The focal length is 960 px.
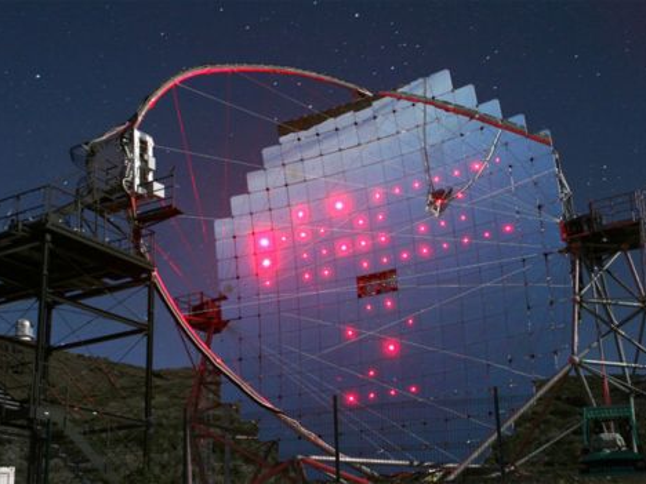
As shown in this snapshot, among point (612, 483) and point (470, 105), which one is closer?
point (612, 483)

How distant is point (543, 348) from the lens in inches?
1135

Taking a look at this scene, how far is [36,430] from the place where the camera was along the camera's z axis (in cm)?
2943

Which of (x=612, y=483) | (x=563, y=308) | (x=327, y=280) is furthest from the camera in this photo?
(x=327, y=280)

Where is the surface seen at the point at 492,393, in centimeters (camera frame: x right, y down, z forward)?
(510, 459, 2925)

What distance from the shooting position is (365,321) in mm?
33222

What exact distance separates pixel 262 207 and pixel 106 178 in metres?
6.05

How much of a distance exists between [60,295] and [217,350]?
20.1ft

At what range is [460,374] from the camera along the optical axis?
1198 inches

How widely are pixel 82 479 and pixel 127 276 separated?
748cm

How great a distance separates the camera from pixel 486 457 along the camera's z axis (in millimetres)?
29352

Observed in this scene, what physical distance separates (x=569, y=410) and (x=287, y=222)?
37394 millimetres

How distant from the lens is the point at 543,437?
5841cm

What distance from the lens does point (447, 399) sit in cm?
3016

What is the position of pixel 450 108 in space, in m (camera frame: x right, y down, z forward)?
(4.33, -4.55, 32.82)

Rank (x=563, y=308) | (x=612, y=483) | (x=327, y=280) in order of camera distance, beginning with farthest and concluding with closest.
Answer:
(x=327, y=280) → (x=563, y=308) → (x=612, y=483)

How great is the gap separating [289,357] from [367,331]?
3272 millimetres

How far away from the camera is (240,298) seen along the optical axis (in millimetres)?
36261

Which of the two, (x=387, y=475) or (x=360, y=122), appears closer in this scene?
(x=387, y=475)

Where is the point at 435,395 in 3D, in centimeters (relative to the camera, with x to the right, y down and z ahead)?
(356, 486, 3063)

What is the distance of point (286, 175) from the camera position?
1446 inches

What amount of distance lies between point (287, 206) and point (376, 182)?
371 centimetres

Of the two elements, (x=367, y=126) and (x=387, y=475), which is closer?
(x=387, y=475)
